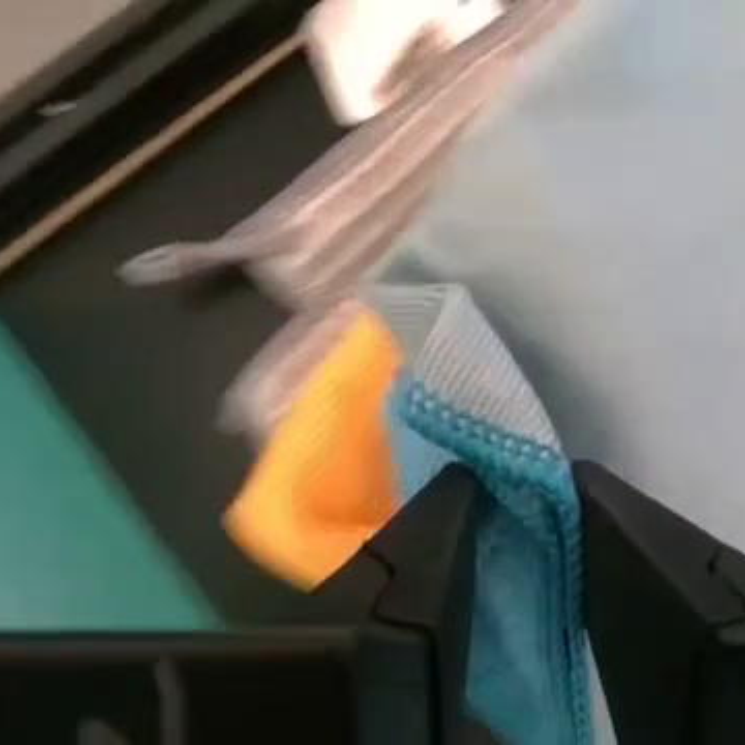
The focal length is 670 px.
Hand cam up/down from the gripper axis for the white tag at (367, 34) ... up
the white tag at (367, 34) left or right of hand ... left
TCP approach offset of the white tag at (367, 34) (inches) ... 4
